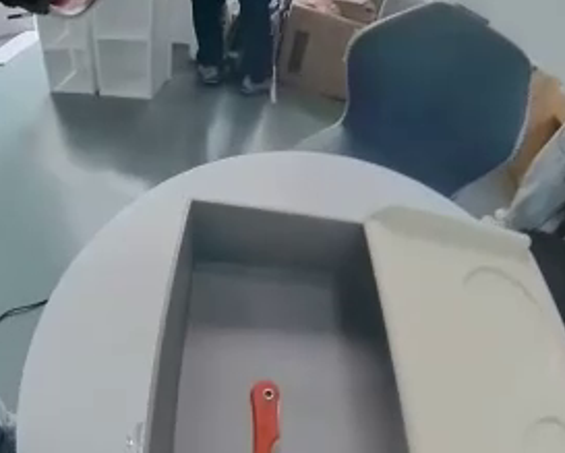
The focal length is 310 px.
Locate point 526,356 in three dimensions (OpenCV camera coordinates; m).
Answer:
(0.141, 0.067, 0.136)

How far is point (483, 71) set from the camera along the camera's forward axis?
605 mm

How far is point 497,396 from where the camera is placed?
117 mm

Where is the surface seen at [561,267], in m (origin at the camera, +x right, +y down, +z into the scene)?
(0.788, 0.068, 0.688)

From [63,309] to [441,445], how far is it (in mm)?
227

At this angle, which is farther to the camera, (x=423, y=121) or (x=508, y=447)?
(x=423, y=121)

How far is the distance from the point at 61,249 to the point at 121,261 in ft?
3.141

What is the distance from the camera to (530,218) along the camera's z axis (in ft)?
3.860

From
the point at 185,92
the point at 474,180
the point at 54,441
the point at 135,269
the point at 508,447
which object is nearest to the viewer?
the point at 508,447

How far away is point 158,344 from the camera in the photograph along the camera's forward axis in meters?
0.117

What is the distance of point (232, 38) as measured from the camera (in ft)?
5.575

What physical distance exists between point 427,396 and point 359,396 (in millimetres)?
60

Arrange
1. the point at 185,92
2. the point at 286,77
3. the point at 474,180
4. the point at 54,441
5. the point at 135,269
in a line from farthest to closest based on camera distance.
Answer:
1. the point at 286,77
2. the point at 185,92
3. the point at 474,180
4. the point at 135,269
5. the point at 54,441

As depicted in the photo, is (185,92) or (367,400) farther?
(185,92)

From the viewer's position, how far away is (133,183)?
1179 millimetres

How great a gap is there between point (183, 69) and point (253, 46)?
45.9 cm

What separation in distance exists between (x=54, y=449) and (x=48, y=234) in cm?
108.4

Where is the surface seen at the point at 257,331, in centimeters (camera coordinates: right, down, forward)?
(-1.6, 6.3, 18.3)

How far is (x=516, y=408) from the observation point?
0.113 metres

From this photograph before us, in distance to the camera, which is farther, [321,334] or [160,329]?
[321,334]

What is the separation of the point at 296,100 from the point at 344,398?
1.904 metres

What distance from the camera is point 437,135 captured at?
2.303 ft

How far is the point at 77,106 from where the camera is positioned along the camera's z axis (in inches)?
57.31
